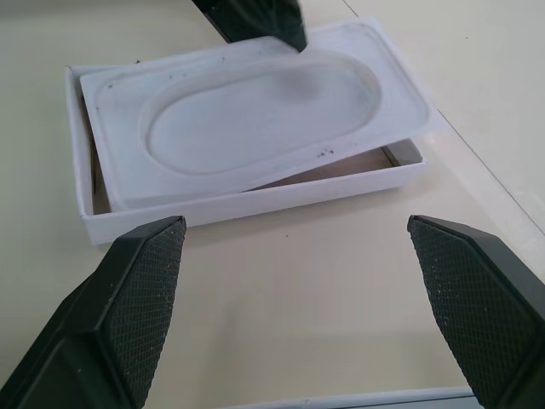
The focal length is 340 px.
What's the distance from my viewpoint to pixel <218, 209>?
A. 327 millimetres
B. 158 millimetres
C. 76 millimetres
B
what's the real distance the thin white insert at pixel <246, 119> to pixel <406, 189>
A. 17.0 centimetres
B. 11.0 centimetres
B
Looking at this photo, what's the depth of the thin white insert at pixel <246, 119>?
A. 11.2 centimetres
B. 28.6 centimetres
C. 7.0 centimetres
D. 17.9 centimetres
D
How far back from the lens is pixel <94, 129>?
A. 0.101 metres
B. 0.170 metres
B
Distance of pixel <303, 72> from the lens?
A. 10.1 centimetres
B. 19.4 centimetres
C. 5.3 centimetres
B
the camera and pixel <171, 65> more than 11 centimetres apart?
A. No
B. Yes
B
